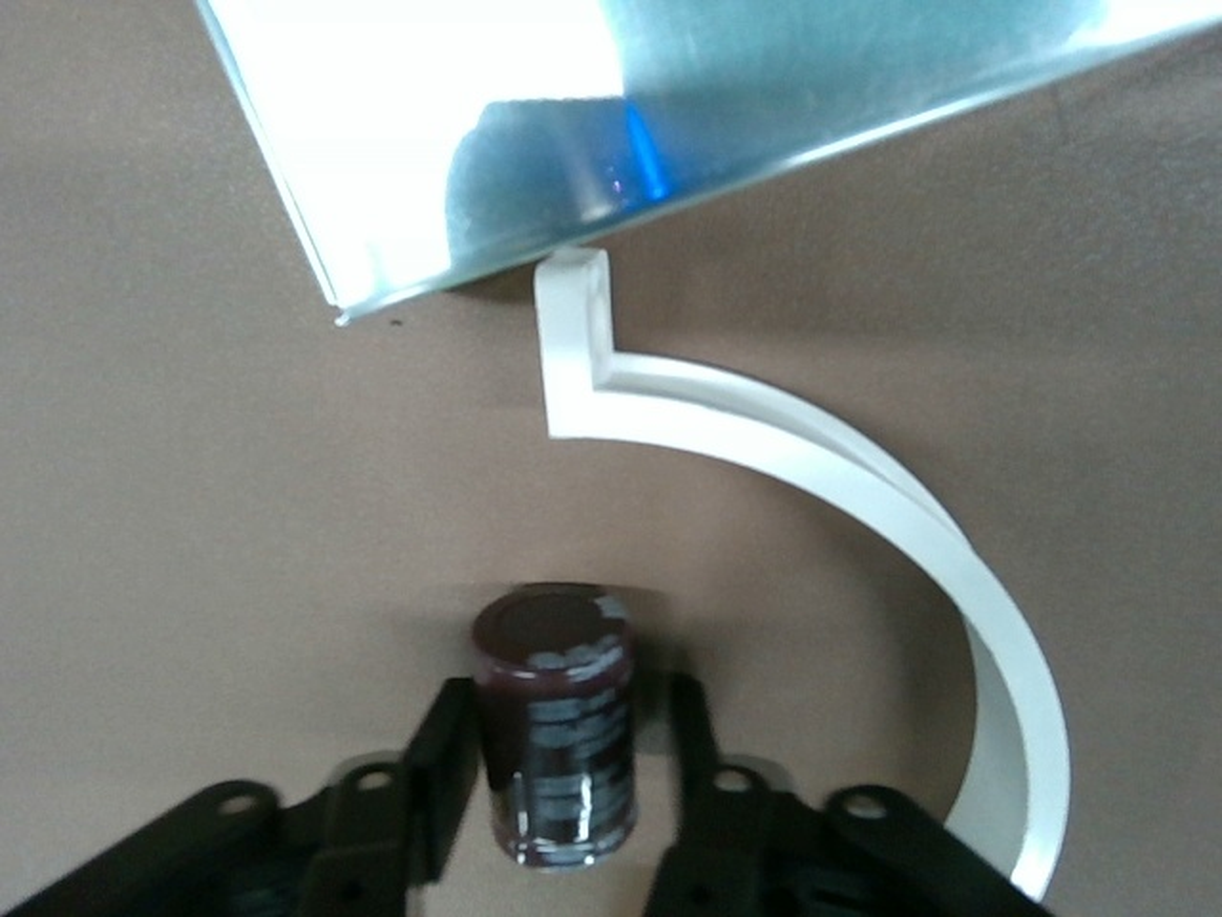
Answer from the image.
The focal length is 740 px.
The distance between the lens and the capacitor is 128 millimeters.
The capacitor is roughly 26 millimeters across.
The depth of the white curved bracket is 109 millimeters.
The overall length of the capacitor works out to 51 millimeters.
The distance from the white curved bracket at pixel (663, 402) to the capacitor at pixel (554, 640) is 47 millimeters.
